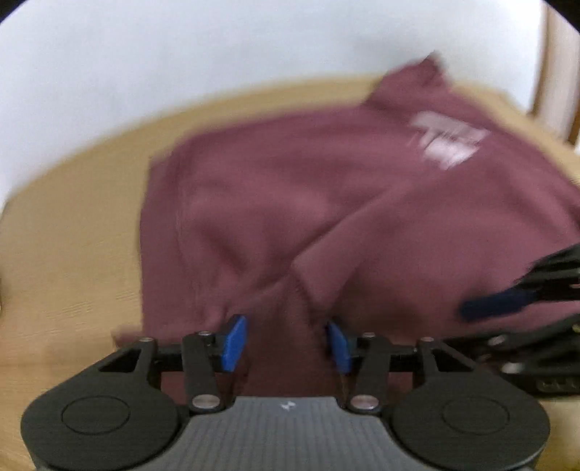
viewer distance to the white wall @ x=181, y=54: 45.5 centimetres.
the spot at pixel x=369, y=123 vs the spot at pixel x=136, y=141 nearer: The spot at pixel x=369, y=123.
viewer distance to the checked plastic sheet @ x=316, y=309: Not found.
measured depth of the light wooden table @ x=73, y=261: 27.4 centimetres.
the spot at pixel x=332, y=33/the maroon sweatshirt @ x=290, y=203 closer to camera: The maroon sweatshirt @ x=290, y=203.
